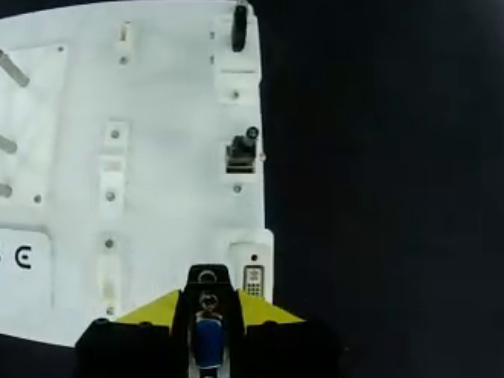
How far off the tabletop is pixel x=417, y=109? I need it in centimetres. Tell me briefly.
Relative to the tabletop, the height of pixel x=417, y=109 is 0.0 cm.
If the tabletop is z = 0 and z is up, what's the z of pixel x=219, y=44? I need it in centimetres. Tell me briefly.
Relative to the tabletop, the height of pixel x=219, y=44 is 2.4 cm.
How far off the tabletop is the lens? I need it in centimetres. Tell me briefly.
The camera is 20.1 cm above the tabletop.
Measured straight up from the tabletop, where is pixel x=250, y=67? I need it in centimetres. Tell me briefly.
Relative to the tabletop, the height of pixel x=250, y=67 is 2.4 cm.
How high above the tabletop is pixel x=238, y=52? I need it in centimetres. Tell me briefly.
Relative to the tabletop, the height of pixel x=238, y=52 is 2.5 cm.
